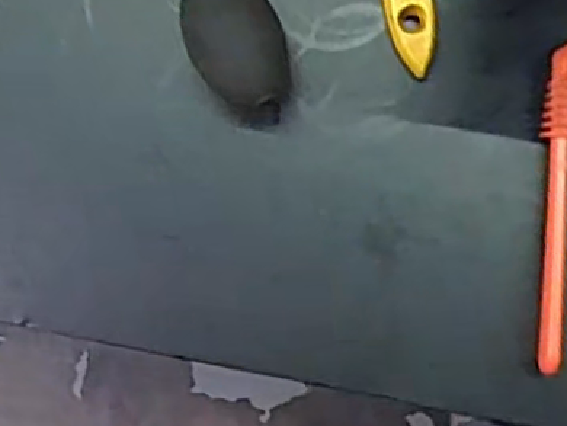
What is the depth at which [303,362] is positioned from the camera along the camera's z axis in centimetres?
39.9

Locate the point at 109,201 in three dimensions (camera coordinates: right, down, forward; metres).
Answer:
(-0.083, -0.006, 0.418)

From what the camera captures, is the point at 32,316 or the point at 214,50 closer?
the point at 214,50

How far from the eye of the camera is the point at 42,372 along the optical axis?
140.4 cm

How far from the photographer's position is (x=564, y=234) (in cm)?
38.1

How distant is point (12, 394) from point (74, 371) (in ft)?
0.370

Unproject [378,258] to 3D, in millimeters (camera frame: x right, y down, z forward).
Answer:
(43, 20, 398)

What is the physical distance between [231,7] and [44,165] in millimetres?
122

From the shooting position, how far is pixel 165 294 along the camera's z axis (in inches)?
16.10

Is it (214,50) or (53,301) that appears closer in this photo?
(214,50)

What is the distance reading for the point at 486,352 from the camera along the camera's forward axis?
39.2 centimetres

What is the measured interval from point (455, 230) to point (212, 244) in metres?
0.111

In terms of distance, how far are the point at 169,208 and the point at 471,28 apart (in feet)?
0.527

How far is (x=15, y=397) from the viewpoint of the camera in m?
1.410

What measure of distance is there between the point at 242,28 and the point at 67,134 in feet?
0.344

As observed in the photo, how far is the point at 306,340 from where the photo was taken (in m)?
0.398

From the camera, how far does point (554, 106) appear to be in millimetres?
386

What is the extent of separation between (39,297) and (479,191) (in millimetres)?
213

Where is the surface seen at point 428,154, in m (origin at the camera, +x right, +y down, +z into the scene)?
(0.065, -0.026, 0.399)

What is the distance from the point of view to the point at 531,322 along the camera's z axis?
391 millimetres
